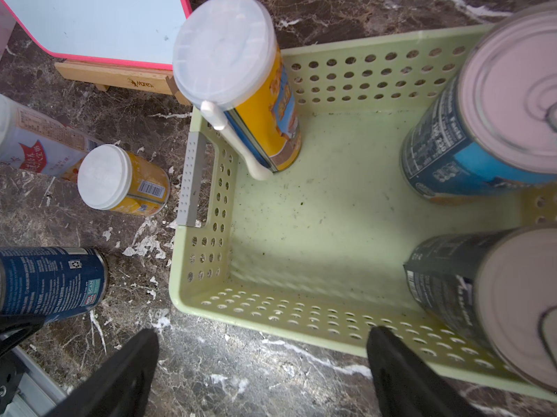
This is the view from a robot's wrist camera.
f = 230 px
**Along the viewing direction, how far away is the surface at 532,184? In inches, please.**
5.6 in.

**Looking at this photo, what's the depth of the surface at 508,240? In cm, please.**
About 12.7 cm from the camera.

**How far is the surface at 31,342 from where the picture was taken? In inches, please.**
It's roughly 12.3 in from the lens.

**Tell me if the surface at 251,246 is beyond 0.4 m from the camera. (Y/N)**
N

